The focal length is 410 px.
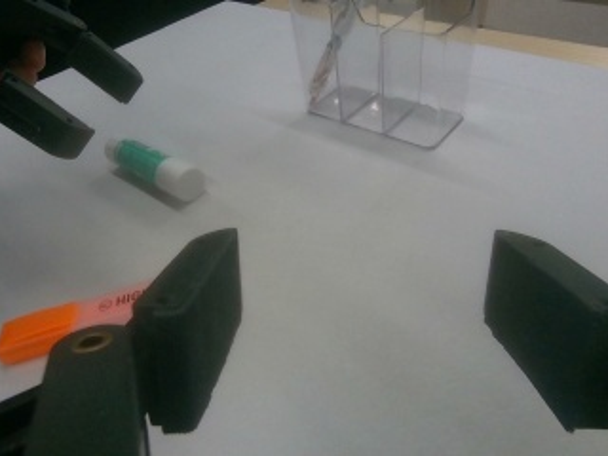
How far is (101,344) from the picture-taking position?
0.065m

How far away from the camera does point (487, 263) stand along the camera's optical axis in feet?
0.745

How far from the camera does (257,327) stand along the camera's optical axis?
22.0 centimetres

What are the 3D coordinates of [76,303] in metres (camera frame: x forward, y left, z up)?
(0.233, 0.124, -0.041)

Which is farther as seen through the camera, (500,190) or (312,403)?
(500,190)

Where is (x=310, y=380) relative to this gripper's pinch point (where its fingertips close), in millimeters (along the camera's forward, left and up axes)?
(83, 12, -66)

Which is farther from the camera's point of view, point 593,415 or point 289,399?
point 289,399

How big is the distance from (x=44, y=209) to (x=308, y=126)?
217mm

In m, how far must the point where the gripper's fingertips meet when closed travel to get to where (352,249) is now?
0.138

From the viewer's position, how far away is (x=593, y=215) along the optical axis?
24.0 centimetres

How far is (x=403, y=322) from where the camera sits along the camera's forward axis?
0.209 m

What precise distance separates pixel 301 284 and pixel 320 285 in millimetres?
11

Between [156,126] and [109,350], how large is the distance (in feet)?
1.194

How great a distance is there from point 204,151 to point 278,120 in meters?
0.071

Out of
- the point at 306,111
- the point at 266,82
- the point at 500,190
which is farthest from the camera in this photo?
the point at 266,82

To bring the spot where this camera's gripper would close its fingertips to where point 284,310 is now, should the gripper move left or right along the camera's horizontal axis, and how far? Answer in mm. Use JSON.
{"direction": "left", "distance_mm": 25}

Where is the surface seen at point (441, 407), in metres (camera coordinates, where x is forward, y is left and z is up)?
(0.177, -0.060, -0.078)

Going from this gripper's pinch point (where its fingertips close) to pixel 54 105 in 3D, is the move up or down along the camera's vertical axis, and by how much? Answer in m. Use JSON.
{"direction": "up", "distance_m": 0.065}

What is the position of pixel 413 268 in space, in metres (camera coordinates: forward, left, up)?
(0.232, -0.062, -0.023)

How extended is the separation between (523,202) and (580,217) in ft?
0.109

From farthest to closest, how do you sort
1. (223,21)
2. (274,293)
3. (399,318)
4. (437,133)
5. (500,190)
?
1. (223,21)
2. (437,133)
3. (500,190)
4. (274,293)
5. (399,318)

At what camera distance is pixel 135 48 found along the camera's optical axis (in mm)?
544

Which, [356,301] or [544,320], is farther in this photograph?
[356,301]

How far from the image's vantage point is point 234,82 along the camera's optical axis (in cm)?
43.7

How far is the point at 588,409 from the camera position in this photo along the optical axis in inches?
2.70

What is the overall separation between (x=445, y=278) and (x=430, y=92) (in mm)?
130

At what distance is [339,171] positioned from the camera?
0.305 metres
